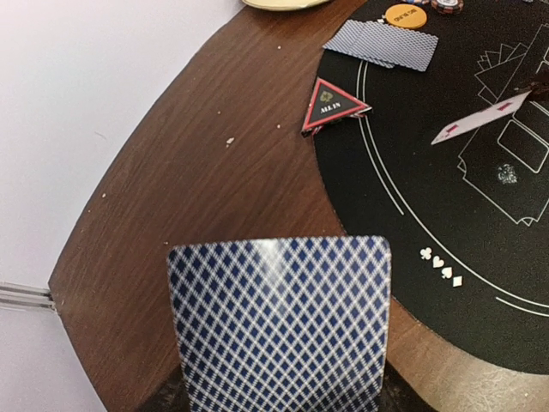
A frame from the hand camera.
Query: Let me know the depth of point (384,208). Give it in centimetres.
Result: 21.7 centimetres.
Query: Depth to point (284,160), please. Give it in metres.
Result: 0.265 metres.
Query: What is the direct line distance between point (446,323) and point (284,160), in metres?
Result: 0.195 metres.
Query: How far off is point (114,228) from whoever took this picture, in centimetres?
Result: 32.9 centimetres.
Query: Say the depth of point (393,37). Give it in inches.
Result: 10.1 inches.
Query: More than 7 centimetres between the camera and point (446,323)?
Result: Yes.
